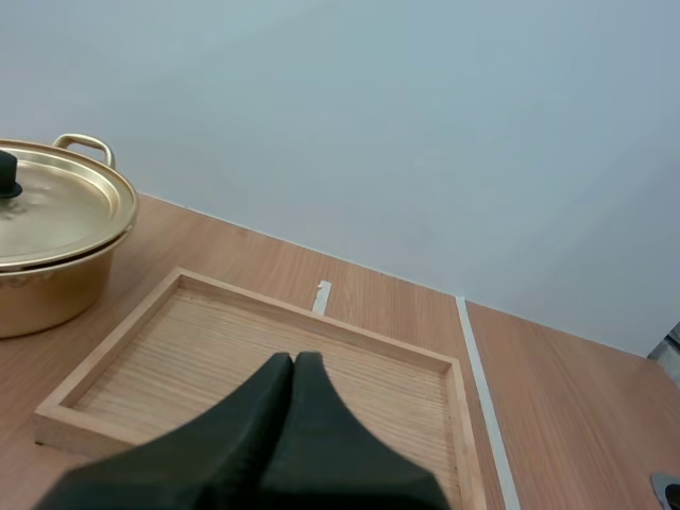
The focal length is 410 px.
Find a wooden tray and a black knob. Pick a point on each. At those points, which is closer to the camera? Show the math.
Wooden tray: at (202, 332), depth: about 32.1 cm
Black knob: at (11, 188), depth: about 27.3 cm
Compare the depths: 27.3 < 32.1
Closer to the camera: black knob
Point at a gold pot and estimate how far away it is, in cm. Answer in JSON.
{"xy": [67, 206], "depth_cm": 29.2}
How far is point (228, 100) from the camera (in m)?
0.431
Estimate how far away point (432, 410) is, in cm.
32.5
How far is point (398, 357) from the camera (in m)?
0.360
